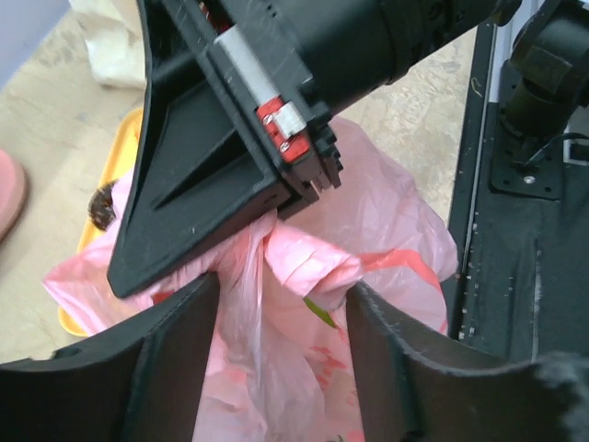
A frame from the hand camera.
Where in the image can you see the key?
not in frame
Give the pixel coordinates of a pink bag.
(x=303, y=262)
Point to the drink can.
no drink can in this image
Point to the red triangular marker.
not in frame
